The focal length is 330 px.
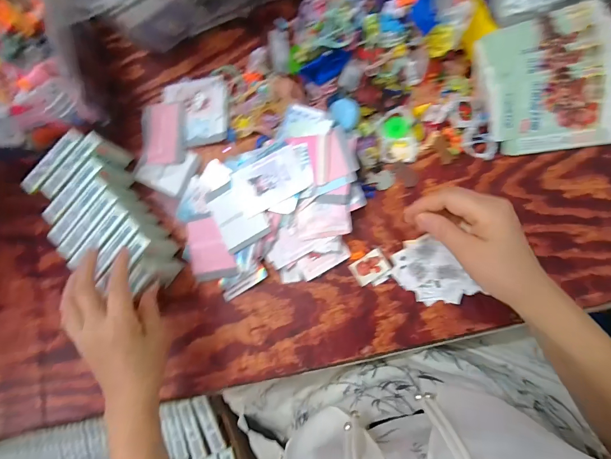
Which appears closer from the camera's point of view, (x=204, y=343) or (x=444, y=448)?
(x=444, y=448)

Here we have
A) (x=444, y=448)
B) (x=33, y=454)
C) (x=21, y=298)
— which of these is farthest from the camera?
(x=33, y=454)

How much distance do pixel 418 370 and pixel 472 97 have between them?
0.328 m

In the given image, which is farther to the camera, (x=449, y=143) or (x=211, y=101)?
(x=211, y=101)

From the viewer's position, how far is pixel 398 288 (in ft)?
1.312

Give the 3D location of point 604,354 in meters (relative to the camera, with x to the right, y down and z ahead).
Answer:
(0.251, 0.105, 0.276)

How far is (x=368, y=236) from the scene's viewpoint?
409 millimetres

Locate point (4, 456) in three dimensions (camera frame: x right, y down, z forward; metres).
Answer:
(-0.499, 0.376, 0.545)

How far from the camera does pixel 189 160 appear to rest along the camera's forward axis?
1.510 feet

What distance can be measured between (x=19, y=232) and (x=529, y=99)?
0.690 metres

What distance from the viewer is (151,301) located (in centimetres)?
37.6

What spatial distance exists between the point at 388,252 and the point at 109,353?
1.049 feet

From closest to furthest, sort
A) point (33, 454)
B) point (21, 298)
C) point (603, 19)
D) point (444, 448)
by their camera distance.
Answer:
point (444, 448)
point (603, 19)
point (21, 298)
point (33, 454)

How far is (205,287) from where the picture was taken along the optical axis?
0.431 m

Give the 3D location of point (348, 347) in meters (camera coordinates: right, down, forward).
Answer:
(0.052, 0.143, 0.399)

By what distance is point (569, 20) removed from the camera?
0.356m

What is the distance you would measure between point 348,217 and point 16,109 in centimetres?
42.0

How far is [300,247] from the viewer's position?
406 mm

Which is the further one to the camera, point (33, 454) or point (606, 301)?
point (33, 454)

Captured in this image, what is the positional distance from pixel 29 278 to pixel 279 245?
35.6 cm

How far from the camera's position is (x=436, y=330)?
1.267 feet

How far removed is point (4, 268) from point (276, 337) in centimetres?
40.3

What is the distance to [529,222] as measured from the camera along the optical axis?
1.262 feet
